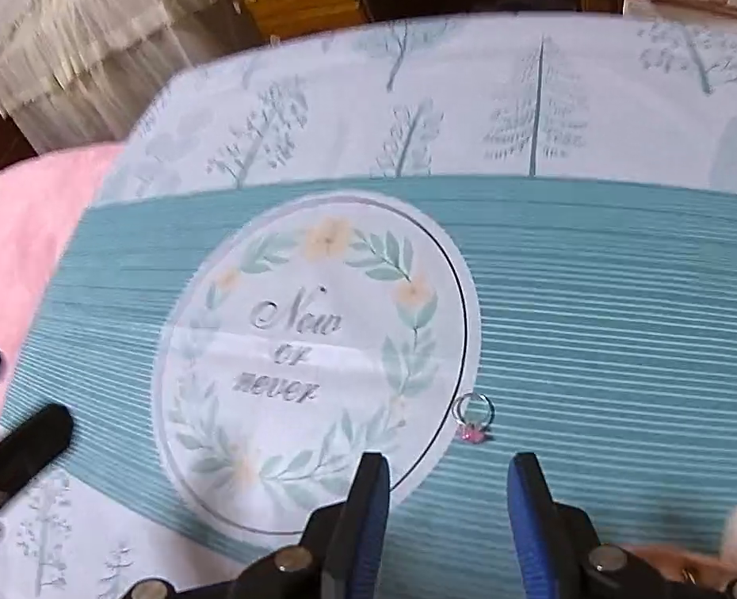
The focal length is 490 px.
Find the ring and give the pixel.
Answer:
(474, 417)

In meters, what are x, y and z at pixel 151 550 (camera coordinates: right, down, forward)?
(-0.132, 0.139, 0.234)

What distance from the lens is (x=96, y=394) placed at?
309 mm

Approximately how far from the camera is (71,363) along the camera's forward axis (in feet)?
1.110

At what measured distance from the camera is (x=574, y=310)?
208 millimetres

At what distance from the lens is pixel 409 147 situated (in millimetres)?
297

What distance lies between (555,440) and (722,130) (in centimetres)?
21.5

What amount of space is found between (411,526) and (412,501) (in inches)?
0.43

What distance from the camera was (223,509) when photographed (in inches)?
8.98

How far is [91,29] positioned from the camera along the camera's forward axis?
114.9 cm

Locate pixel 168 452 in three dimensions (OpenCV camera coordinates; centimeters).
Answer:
(-12.1, 8.6, 25.9)

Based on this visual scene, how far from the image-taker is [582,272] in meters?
0.215

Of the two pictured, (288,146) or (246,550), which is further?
(288,146)

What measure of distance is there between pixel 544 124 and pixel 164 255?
10.99 inches

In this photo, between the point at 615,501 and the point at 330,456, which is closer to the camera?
the point at 615,501

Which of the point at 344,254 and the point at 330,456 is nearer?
the point at 330,456

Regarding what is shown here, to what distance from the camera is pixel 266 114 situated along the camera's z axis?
0.381 m

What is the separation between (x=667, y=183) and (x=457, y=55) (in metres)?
0.190
